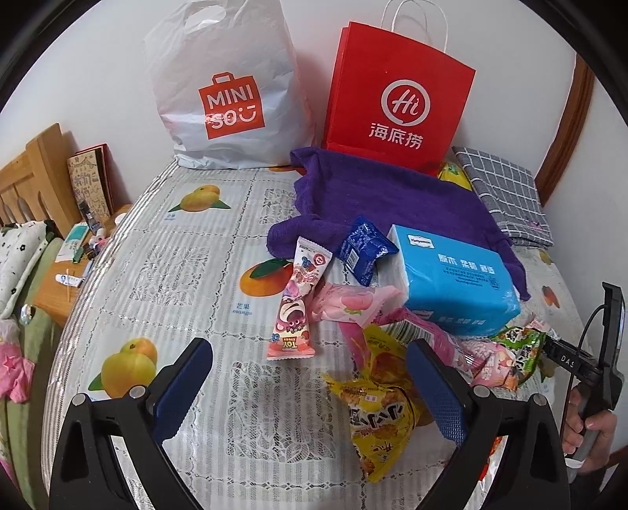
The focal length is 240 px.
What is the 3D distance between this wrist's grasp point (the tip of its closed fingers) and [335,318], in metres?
0.063

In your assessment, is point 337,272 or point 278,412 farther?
point 337,272

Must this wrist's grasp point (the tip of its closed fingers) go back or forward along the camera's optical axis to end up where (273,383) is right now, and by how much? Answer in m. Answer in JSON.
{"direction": "forward", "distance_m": 0.039}

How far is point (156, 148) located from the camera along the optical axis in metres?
0.444

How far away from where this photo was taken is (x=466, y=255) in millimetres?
208

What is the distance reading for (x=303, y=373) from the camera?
0.178m

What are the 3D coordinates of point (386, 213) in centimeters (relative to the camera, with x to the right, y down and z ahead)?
(10.9, -8.5, 32.9)

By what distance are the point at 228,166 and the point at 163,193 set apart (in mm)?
118

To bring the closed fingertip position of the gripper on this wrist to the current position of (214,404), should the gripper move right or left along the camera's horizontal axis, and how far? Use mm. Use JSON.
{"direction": "left", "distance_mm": 71}

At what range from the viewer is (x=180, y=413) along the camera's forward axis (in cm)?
7.0

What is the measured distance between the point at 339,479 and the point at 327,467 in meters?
0.014

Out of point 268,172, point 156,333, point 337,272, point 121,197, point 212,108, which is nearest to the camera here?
point 156,333

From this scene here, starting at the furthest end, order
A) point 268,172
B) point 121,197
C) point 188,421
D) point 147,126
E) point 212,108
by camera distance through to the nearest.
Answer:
point 121,197, point 147,126, point 268,172, point 212,108, point 188,421

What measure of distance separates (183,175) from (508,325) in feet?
1.748

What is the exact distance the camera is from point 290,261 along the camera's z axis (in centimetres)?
24.8

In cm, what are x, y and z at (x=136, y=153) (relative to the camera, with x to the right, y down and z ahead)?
(-44.4, -30.7, 44.2)

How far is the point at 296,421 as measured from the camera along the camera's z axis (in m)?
0.151

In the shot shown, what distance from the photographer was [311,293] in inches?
8.35

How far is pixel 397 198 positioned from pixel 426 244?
0.184 meters

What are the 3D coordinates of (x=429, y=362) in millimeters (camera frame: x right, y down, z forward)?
(49, 37, 85)

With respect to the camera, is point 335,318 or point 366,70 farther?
point 366,70

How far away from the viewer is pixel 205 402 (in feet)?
0.489

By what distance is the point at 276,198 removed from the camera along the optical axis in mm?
316

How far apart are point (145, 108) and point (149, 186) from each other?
0.868 feet

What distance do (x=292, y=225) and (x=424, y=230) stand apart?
0.661ft

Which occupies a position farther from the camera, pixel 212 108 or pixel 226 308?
pixel 212 108

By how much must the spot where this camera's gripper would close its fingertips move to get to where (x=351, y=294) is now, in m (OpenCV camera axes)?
(0.032, -0.018, 0.053)
